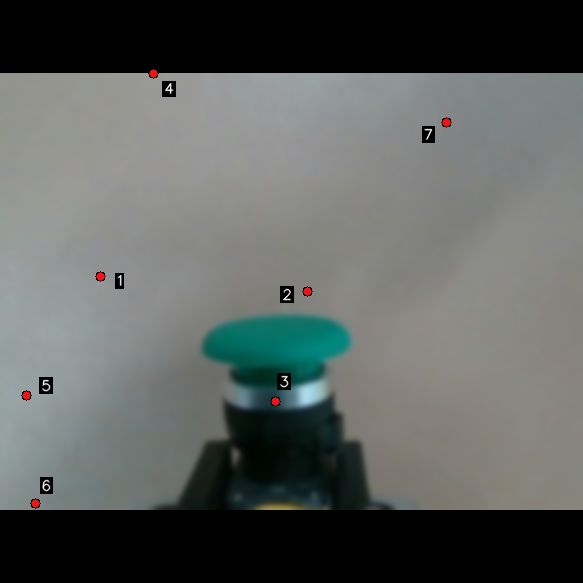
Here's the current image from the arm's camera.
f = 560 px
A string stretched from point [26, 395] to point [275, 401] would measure twenty centimetres.
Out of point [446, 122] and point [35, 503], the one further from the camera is point [35, 503].
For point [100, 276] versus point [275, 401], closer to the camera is point [275, 401].
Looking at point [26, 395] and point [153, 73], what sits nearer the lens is point [153, 73].
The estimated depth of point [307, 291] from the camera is twenty-eight centimetres.
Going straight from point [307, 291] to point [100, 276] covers ten centimetres.
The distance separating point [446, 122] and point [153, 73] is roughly fourteen centimetres.
